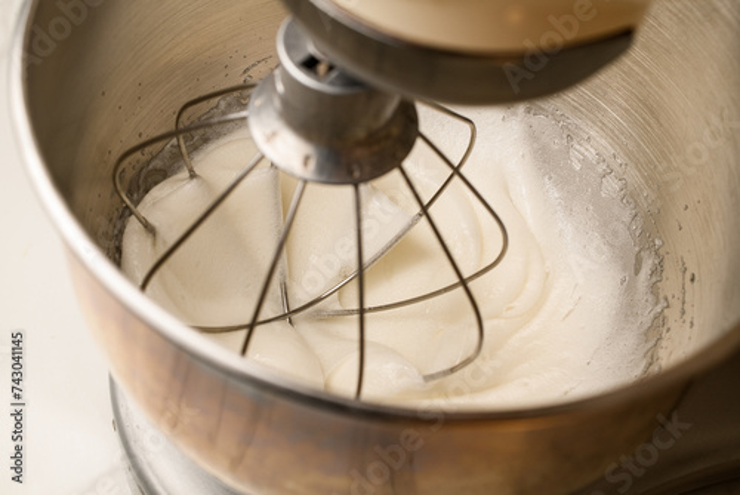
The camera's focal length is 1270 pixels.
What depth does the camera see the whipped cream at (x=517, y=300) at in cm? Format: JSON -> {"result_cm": 43.5}
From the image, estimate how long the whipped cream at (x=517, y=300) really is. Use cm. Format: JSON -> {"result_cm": 18.0}
